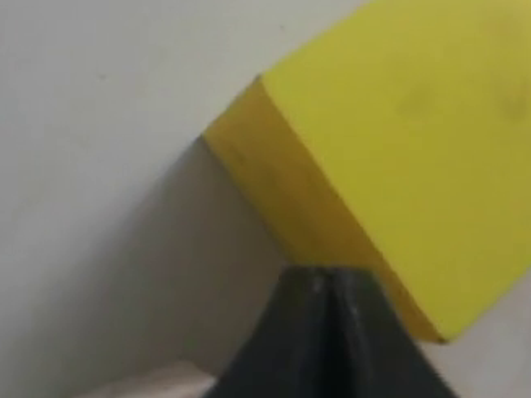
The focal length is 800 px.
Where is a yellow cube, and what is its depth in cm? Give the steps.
Pixel: (434, 141)
Endpoints: (339, 23), (519, 275)
Size in pixels = √((519 − 339)² + (275 − 23)²) = 310 px
True size ≈ 5.7 cm
Depth = focal length × true size / size in pixels = 800 × 5.7 / 310 = 14.7 cm
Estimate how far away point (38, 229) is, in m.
0.182
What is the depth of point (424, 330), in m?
0.146
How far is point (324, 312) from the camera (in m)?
0.099
